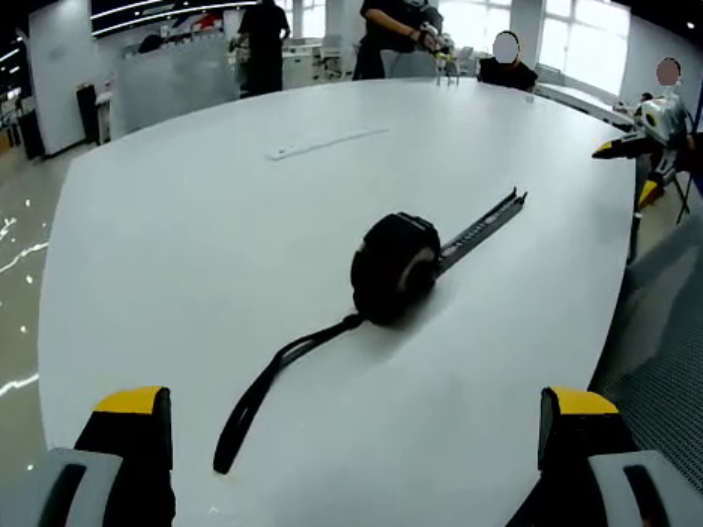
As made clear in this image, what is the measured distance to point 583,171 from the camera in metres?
0.608

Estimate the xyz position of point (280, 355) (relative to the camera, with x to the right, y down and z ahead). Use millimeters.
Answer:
(-59, 76, 251)

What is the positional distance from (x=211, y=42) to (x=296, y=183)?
904 mm

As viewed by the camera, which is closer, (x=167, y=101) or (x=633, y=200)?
(x=633, y=200)

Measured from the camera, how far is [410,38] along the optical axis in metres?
1.267

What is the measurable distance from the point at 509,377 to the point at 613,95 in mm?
5245

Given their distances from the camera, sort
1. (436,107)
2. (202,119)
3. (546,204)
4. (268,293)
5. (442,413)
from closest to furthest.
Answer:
(442,413), (268,293), (546,204), (202,119), (436,107)

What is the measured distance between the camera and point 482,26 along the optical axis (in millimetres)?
3994

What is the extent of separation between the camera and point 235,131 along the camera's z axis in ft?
2.331

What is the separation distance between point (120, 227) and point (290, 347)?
35.9 centimetres

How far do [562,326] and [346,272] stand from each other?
0.239 metres

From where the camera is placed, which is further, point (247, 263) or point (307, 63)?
point (307, 63)

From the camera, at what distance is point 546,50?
3482mm

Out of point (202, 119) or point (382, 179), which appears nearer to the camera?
point (382, 179)

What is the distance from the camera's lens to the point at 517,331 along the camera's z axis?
0.897 feet

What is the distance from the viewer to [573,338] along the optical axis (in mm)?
260

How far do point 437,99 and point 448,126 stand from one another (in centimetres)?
37.5

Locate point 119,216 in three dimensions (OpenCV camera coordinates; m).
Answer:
(-0.384, -0.070, 0.420)

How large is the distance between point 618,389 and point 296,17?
22.956ft

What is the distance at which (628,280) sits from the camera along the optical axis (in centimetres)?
33.4

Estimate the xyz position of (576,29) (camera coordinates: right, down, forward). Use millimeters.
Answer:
(3362, -3513, 2894)

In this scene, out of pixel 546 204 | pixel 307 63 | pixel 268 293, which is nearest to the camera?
pixel 268 293

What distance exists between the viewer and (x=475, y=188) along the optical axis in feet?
1.612
